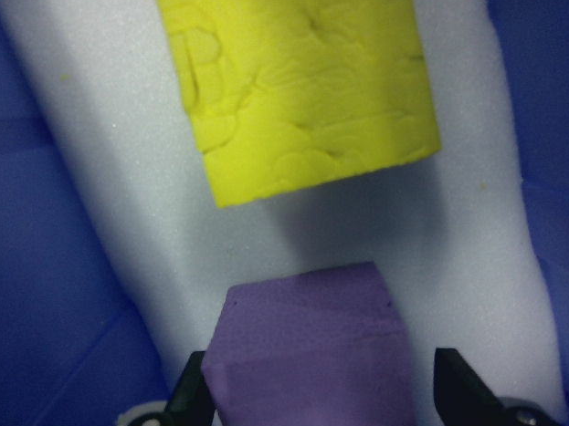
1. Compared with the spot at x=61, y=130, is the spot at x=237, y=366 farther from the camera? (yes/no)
no
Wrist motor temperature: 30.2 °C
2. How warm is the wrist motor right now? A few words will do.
It's at 30.2 °C
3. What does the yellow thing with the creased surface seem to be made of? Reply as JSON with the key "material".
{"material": "soft foam or clay-like material"}
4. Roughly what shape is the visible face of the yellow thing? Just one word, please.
Rectangular
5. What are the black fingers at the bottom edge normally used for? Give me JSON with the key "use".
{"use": "gripping and holding objects"}
